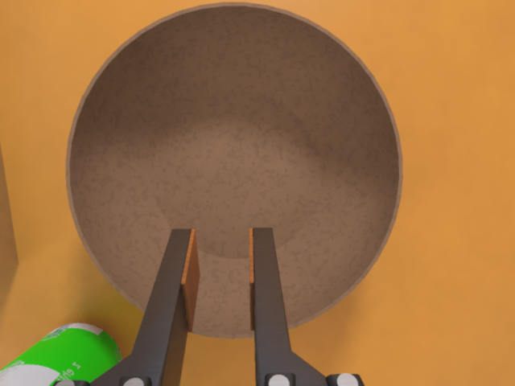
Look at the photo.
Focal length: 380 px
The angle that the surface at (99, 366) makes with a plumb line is 0°.
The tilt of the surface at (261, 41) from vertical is 33°.
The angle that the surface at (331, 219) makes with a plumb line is 55°.
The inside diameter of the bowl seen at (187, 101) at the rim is 0.16 meters.
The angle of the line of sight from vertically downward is 3°.
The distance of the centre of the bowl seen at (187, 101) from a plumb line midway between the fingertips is 0.03 meters.
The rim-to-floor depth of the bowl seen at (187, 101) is 0.05 meters.
